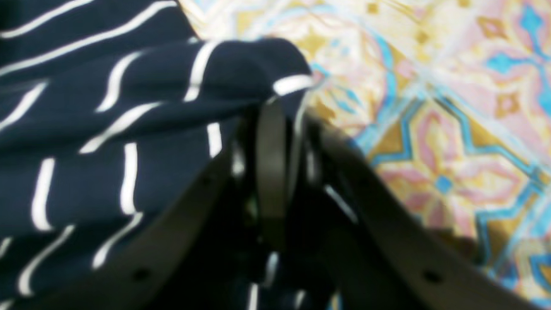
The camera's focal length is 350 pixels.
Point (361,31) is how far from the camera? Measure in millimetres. About 196 millimeters.
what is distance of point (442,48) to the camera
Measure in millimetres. About 192 millimeters.
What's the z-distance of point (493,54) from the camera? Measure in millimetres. About 191 millimeters.
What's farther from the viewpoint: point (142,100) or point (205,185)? Point (142,100).
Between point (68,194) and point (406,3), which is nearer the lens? Point (68,194).
